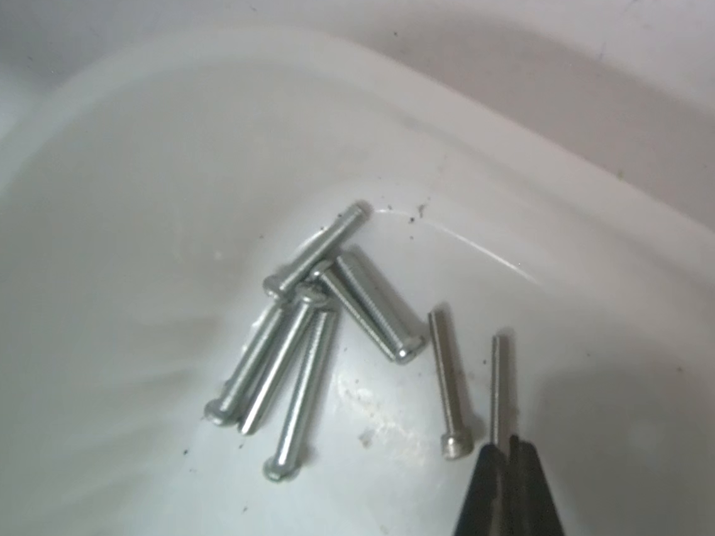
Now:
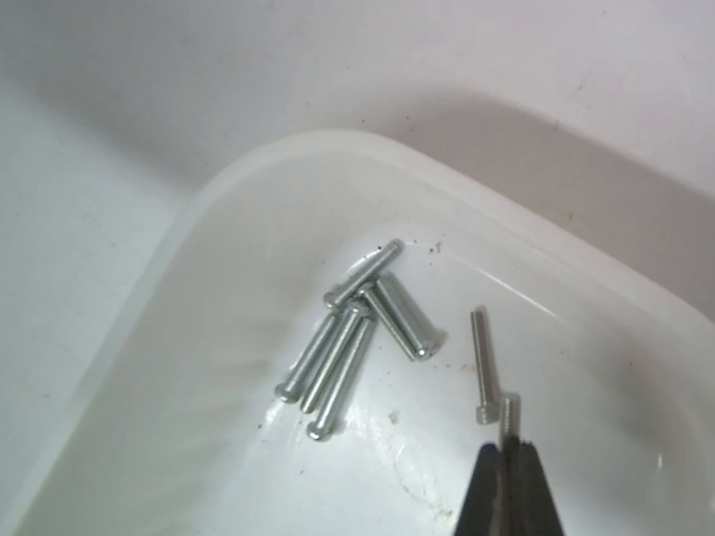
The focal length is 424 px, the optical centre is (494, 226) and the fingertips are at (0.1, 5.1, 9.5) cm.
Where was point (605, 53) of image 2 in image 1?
out of view
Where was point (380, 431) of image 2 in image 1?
[347, 458]
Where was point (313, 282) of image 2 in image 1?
[249, 263]
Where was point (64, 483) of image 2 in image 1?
out of view
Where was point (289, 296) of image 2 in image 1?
[216, 285]
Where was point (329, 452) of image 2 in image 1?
[281, 485]
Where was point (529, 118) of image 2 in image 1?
[559, 40]
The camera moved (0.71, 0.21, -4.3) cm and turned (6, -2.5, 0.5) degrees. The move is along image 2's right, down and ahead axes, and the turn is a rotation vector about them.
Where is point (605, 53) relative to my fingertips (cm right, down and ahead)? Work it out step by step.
Same point in image 1: out of view, so can't triangulate
Estimated depth ≈ 16.2 cm
Right of the camera ≈ 4.3 cm
Down from the camera ≈ -6.2 cm
Offset = (right, down, depth) - fingertips = (4.3, -6.2, 16.2) - (0.1, 5.1, 9.5) = (4.2, -11.3, 6.7) cm
Would closing now pinch that exact spot? no
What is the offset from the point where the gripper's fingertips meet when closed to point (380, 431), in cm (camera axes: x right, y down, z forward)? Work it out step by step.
Same point in image 1: (347, 458)
Lens distortion: small
With the camera's turn undone = (347, 458) rotated by (-6, 2.5, -0.5) degrees = (361, 517)
Shift in y = 517 - 431 = 86 px
Pixels from centre = 517 - 226 = 291 px
Depth = (focal length * move down - pixels from centre * move ahead) / shift = (424 * 0.21 - 291 * (-4.3)) / 86 = (89.04 - (-1251.3)) / 86 = 1340.34 / 86 = 15.6 cm
Right of the camera ≈ -4.2 cm
Down from the camera ≈ 7.0 cm
Offset = (right, down, depth) - fingertips = (-4.2, 7.0, 15.6) - (0.1, 5.1, 9.5) = (-4.3, 1.9, 6.1) cm
Would closing now pinch that exact spot? no
